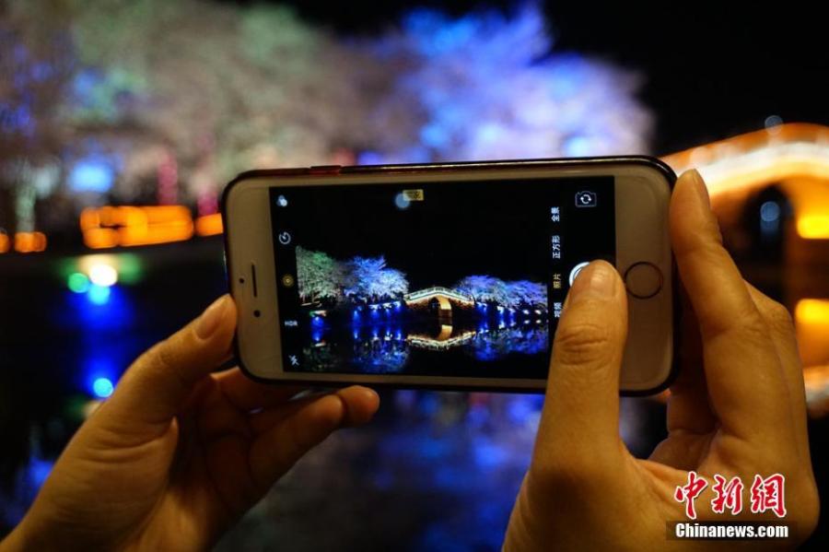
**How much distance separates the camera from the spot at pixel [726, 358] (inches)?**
7.3

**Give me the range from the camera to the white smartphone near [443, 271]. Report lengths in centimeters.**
24.7

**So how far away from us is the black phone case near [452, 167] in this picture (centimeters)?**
23.9

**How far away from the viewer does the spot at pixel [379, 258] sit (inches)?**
9.9

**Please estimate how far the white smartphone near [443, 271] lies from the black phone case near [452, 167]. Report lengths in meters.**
0.033

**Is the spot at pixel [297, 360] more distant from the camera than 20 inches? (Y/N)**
N

